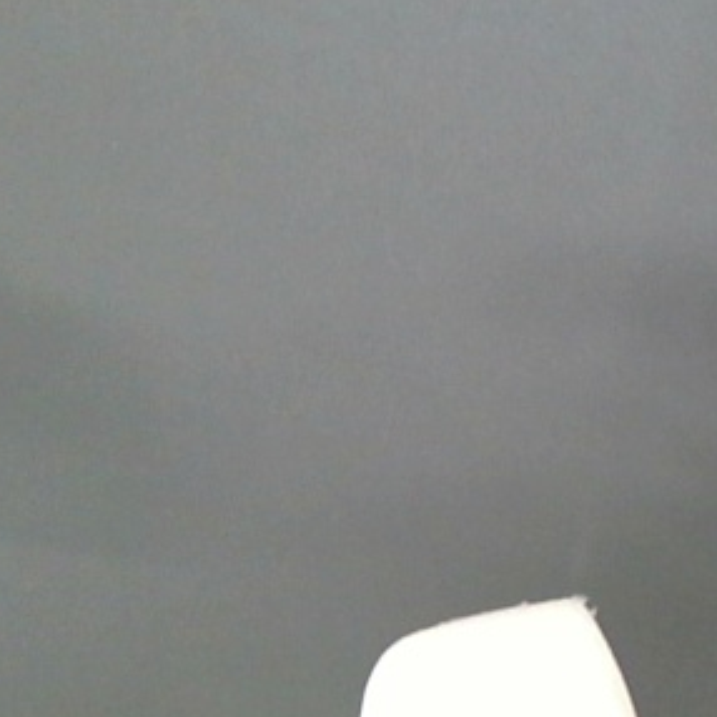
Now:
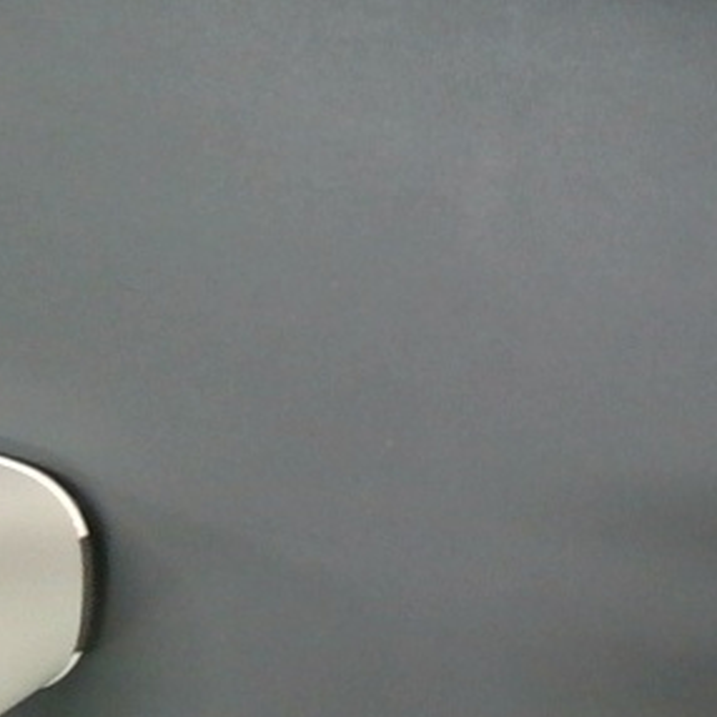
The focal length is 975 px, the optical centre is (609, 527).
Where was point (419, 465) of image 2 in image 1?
[153, 173]
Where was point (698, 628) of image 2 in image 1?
[486, 375]
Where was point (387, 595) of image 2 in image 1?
[135, 330]
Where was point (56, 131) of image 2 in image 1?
out of view
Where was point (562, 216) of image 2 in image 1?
out of view
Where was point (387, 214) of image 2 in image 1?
out of view
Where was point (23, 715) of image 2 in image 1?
out of view
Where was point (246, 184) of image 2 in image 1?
out of view
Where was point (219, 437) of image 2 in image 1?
out of view
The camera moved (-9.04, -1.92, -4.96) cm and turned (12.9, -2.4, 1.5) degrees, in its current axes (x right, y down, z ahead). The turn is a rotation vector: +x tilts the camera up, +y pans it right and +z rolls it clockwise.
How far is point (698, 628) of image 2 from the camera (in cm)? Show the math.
Match in image 1: (486, 375)
Lens distortion: small
With the camera's turn undone = (486, 375) rotated by (-12.9, 2.4, -1.5) degrees = (527, 599)
Shift in x = 527 - 698 = -171 px
Pixels from centre = 527 - 609 = -82 px
Depth = (focal length * move right - pixels from centre * move ahead) / shift = (975 * (-9.04) - (-82) * (-4.96)) / (-171) = (-8814 - 406.72) / (-171) = -9220.72 / (-171) = 53.9 cm
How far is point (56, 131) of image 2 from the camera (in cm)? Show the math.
Match in image 1: out of view, so can't triangulate
Estimated depth ~ 49.0 cm
